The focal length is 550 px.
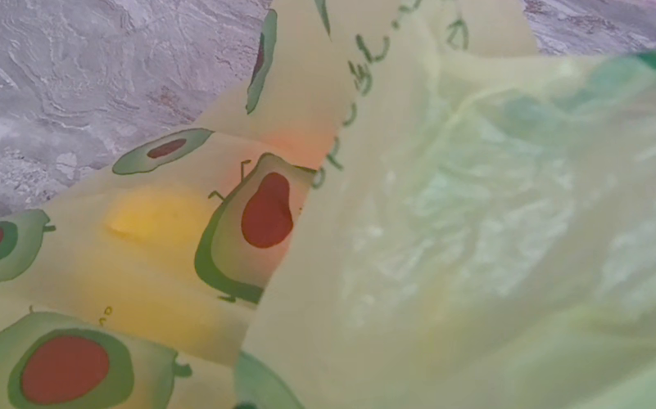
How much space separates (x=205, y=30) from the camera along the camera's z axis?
1.196ft

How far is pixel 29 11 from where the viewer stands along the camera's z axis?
1.116 feet

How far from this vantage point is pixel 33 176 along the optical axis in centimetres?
28.3

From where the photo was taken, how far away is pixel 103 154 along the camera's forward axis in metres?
0.30

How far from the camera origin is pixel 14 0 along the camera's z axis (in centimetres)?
34.1
